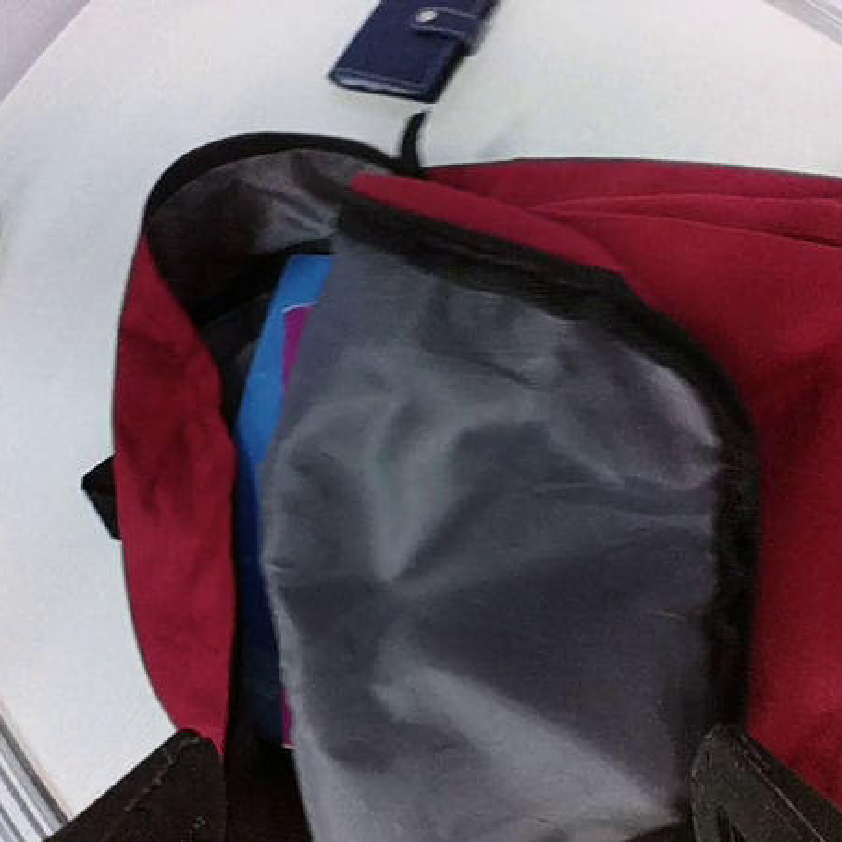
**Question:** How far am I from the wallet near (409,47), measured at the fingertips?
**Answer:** around 37.3 cm

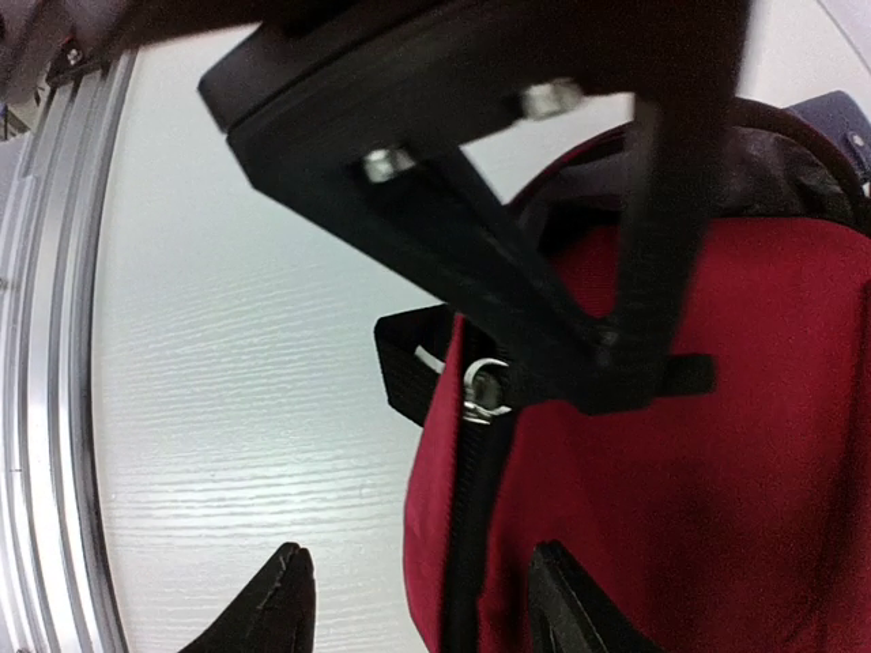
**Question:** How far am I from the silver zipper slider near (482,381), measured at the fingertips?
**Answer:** around 4.1 cm

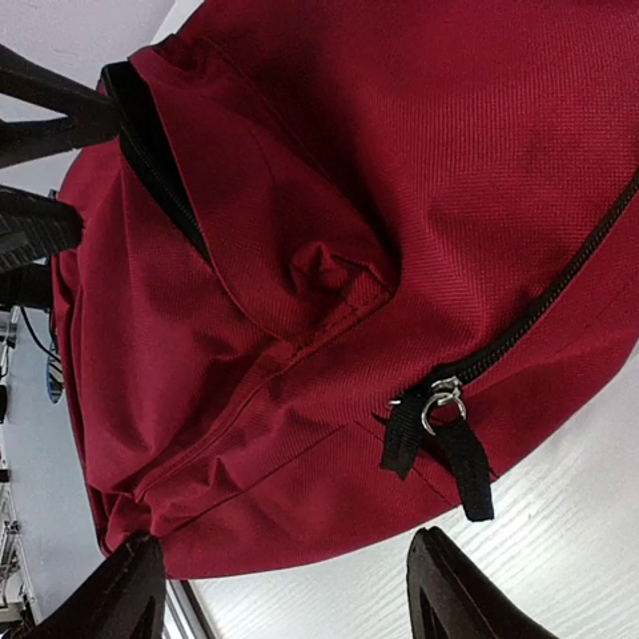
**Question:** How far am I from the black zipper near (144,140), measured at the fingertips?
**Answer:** around 14.0 cm

